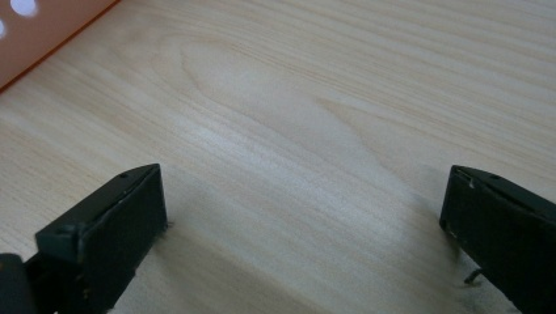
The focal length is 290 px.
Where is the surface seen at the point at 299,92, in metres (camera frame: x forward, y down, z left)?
(0.125, -0.029, -0.010)

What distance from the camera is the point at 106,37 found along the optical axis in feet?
0.457

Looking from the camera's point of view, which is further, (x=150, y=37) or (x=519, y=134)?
(x=150, y=37)

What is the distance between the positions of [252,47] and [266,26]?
0.016 metres

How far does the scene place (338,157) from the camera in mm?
111

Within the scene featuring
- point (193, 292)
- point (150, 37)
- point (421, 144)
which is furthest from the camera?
point (150, 37)

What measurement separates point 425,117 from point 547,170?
0.048m

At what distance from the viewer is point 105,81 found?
127mm

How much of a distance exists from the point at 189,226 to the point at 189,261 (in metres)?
0.011

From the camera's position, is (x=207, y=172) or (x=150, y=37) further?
(x=150, y=37)

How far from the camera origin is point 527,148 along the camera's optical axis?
112 millimetres

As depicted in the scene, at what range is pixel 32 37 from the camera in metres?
0.124

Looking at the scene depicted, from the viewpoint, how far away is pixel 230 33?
141 mm

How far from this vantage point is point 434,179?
10.7 centimetres

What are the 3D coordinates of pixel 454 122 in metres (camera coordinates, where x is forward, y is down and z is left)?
(0.117, -0.015, -0.074)

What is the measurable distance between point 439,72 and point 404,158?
0.163 feet

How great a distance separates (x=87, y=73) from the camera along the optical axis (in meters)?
0.129
